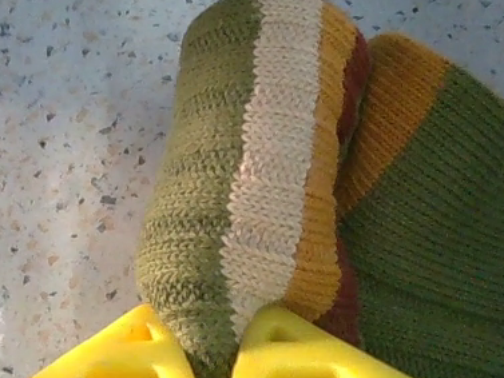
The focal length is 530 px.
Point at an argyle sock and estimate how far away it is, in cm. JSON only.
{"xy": [239, 225], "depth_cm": 8.0}
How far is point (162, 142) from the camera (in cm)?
13.8
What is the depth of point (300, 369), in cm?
7.1
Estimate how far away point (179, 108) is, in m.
0.10
